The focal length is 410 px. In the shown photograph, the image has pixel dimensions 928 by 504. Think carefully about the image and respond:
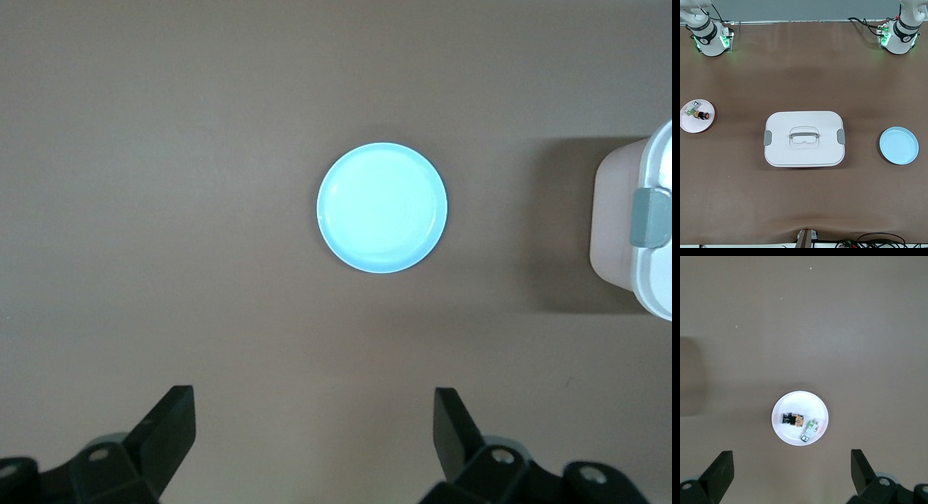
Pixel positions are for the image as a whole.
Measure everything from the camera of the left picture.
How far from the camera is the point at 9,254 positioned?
0.625 m

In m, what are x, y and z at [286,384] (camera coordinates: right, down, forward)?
(-0.084, 0.201, 0.638)

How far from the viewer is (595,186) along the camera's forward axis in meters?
0.579

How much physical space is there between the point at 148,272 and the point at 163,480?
0.553 metres

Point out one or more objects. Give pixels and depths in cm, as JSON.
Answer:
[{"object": "light blue plate", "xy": [382, 208], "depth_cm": 59.4}]

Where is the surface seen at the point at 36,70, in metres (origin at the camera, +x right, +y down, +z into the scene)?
(-0.444, -0.274, 0.592)

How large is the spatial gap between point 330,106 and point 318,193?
12.6 cm

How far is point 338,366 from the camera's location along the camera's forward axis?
0.632 metres

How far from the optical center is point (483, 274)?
60.9cm

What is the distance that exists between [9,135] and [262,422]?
0.581m

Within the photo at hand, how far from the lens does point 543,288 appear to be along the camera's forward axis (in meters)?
0.609

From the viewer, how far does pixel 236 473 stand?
2.160 feet

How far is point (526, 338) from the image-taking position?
0.619 m

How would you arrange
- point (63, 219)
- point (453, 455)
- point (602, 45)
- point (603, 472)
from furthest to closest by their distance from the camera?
point (63, 219) > point (602, 45) > point (453, 455) > point (603, 472)

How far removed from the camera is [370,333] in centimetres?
62.5

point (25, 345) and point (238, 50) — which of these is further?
point (25, 345)

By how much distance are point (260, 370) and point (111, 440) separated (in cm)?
54.6

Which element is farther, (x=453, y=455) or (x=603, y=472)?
(x=453, y=455)
